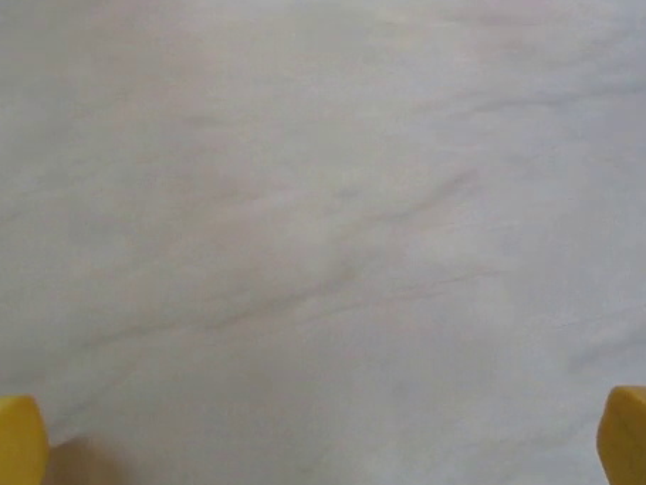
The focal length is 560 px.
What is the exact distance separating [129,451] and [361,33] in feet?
1.063

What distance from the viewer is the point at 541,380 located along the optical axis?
275 mm

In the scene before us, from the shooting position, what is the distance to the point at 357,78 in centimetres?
39.4

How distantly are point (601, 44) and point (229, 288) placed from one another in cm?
31.5

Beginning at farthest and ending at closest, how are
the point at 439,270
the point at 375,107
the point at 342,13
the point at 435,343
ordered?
the point at 342,13, the point at 375,107, the point at 439,270, the point at 435,343

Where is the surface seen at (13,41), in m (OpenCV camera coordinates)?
(-0.255, -0.166, 0.443)

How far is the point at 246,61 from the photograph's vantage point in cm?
41.1

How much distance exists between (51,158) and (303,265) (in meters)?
0.196

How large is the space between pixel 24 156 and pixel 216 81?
143 millimetres

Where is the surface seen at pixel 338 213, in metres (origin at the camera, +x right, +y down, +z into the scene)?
(0.009, -0.018, 0.333)

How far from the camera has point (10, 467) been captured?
0.086 meters

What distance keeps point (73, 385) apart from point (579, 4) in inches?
17.15

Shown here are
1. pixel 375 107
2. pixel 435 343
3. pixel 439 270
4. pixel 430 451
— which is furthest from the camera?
pixel 375 107

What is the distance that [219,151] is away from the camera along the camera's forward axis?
0.366 metres

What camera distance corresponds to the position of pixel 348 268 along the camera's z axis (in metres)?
0.313

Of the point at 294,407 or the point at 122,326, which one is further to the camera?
the point at 122,326

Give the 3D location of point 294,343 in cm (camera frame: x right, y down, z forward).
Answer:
(-1.5, 5.2, 29.3)

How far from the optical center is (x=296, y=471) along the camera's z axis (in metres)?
0.260

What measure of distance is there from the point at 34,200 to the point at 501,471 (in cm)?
31.2

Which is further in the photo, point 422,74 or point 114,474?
point 422,74

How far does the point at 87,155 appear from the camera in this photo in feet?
1.220

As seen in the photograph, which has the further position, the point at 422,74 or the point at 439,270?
the point at 422,74

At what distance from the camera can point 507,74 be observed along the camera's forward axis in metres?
0.385
